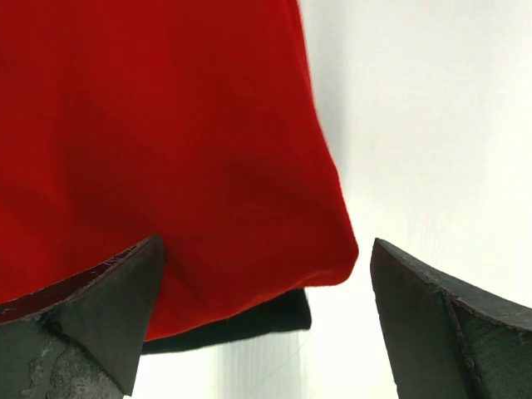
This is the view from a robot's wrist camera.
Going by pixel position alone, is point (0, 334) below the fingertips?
yes
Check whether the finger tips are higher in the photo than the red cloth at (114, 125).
no
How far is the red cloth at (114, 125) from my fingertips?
roughly 9.6 centimeters
